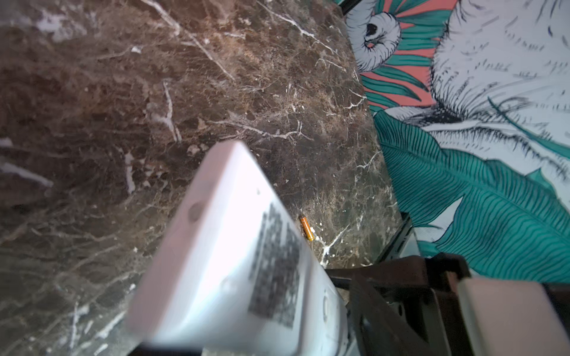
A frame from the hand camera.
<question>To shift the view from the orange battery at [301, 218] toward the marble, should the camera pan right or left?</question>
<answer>left</answer>
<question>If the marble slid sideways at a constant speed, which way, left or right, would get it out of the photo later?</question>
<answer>right</answer>
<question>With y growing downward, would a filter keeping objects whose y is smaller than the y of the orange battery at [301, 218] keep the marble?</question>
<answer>yes</answer>
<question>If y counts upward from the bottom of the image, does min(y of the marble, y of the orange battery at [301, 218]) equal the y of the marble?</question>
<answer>no</answer>
